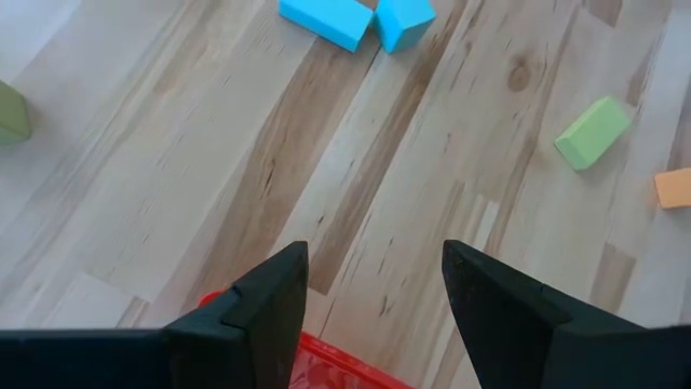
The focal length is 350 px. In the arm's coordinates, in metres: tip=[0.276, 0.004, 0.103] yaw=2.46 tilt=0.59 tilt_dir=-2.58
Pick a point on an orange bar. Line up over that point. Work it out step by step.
Orange bar: pixel (673, 182)
Going straight down, the gripper lands at: (325, 265)
Offset right in the image: about 0.283 m
Offset up in the image: about 0.066 m
Image right, in the arm's axes = (cos(yaw), sin(yaw)) = (cos(2.46), sin(2.46)) = (-0.777, 0.630)
Image up, in the arm's axes = (-sin(yaw), cos(yaw)) = (-0.630, -0.777)
Move = offset right * image right + offset up * image up = 0.283 * (-0.777, 0.630) + 0.066 * (-0.630, -0.777) = (-0.261, 0.127) m
New position = tip + move = (0.276, 0.004) + (-0.261, 0.127) = (0.015, 0.131) m
Distance to move = sqrt((-0.261)^2 + 0.127^2) = 0.290 m
Lined up before the move (within 0.02 m)? 0.290 >= 0.02, so no
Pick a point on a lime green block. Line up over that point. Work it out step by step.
Lime green block: pixel (603, 123)
Going straight down, the gripper lands at: (325, 265)
Offset right in the image: about 0.218 m
Offset up in the image: about 0.110 m
Image right, in the arm's axes = (cos(yaw), sin(yaw)) = (cos(2.46), sin(2.46)) = (-0.777, 0.630)
Image up, in the arm's axes = (-sin(yaw), cos(yaw)) = (-0.630, -0.777)
Move = offset right * image right + offset up * image up = 0.218 * (-0.777, 0.630) + 0.110 * (-0.630, -0.777) = (-0.239, 0.052) m
New position = tip + move = (0.276, 0.004) + (-0.239, 0.052) = (0.037, 0.056) m
Distance to move = sqrt((-0.239)^2 + 0.052^2) = 0.245 m
Lined up before the move (within 0.02 m)? 0.245 >= 0.02, so no
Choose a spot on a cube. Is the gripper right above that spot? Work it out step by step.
Cube: pixel (414, 22)
Going straight down, the gripper lands at: (325, 265)
Offset right in the image: about 0.053 m
Offset up in the image: about 0.160 m
Image right, in the arm's axes = (cos(yaw), sin(yaw)) = (cos(2.46), sin(2.46)) = (-0.777, 0.630)
Image up, in the arm's axes = (-sin(yaw), cos(yaw)) = (-0.630, -0.777)
Move = offset right * image right + offset up * image up = 0.053 * (-0.777, 0.630) + 0.160 * (-0.630, -0.777) = (-0.142, -0.091) m
New position = tip + move = (0.276, 0.004) + (-0.142, -0.091) = (0.134, -0.087) m
Distance to move = sqrt((-0.142)^2 + (-0.091)^2) = 0.169 m
Lined up (within 0.02 m)? 0.169 >= 0.02, so no
